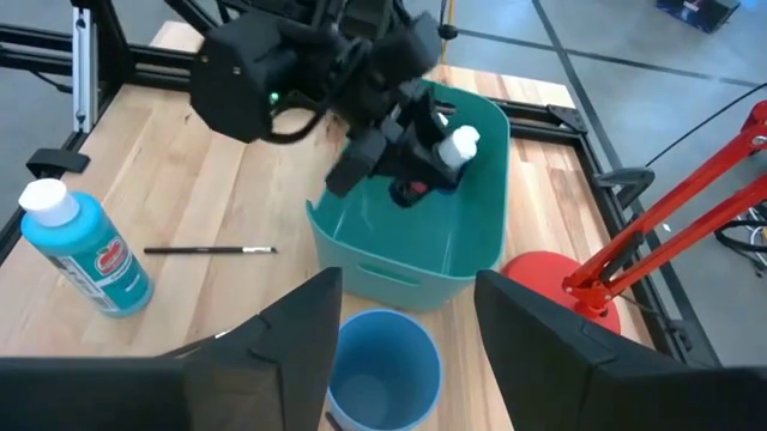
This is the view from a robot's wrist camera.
Side offset from my fingertips to the small teal paint bottle @ [67, 228]? In centimetres, please. Round it. Answer: 24 centimetres left
Range to the small teal paint bottle @ [67, 228]? In centimetres, please. Round it. Answer: 28 centimetres
